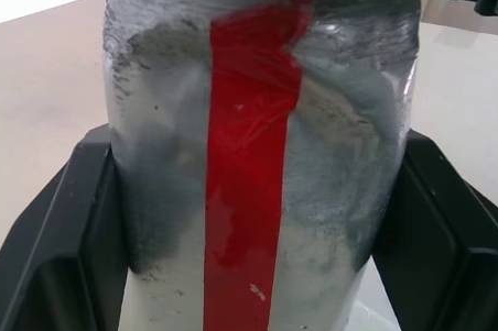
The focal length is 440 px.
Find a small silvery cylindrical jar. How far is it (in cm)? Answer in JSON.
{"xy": [304, 127], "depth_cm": 5.9}
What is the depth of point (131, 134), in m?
0.067
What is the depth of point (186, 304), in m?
0.077
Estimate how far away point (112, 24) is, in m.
0.065
